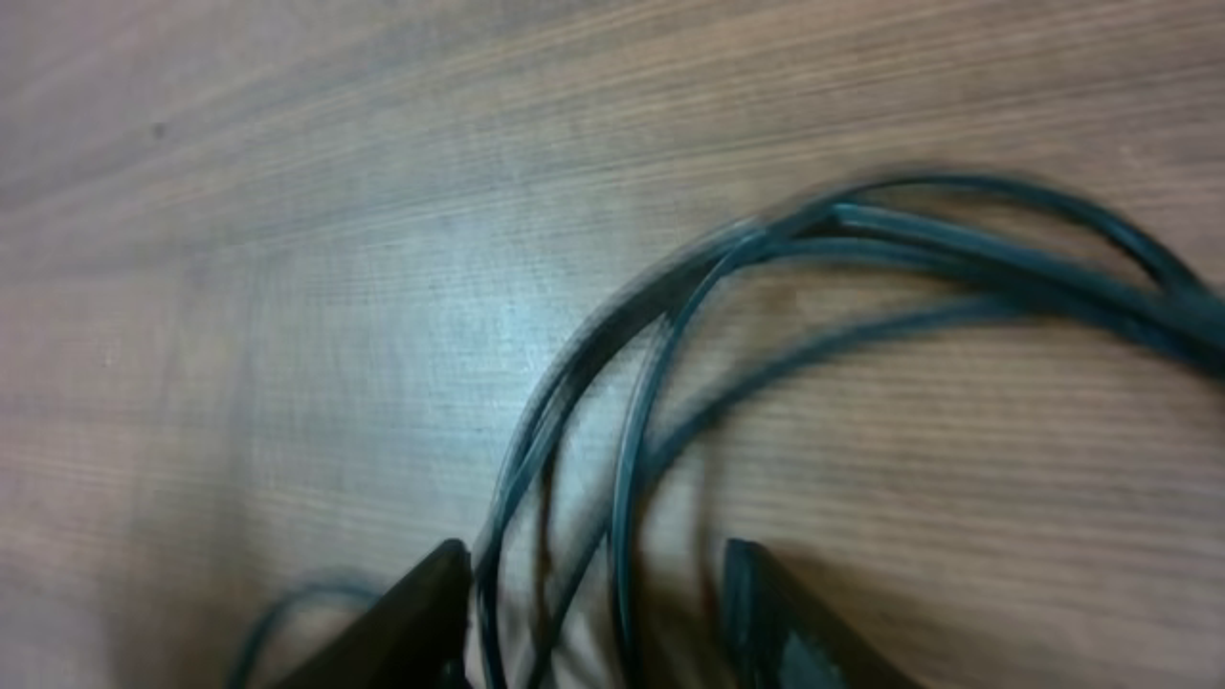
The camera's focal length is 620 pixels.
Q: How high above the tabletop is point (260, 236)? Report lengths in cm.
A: 0.0
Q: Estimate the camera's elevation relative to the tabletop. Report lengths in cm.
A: 10.6
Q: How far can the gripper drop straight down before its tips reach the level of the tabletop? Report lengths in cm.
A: 1.6
